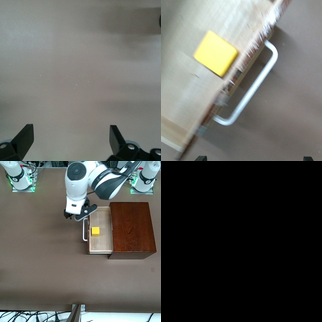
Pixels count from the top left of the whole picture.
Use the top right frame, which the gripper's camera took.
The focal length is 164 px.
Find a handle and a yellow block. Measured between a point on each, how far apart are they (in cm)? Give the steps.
Handle: at (252, 88), depth ≈ 28.6 cm
Yellow block: at (215, 53), depth ≈ 25.0 cm
Difference across the image ≈ 7.5 cm
Depth difference = 28.6 − 25.0 = 3.6 cm
Straight-line distance = √(difference across the image² + depth difference²) = √(7.5² + 3.6²) = 8.3 cm
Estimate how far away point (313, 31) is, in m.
0.398
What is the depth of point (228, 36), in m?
0.293
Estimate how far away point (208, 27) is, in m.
0.289
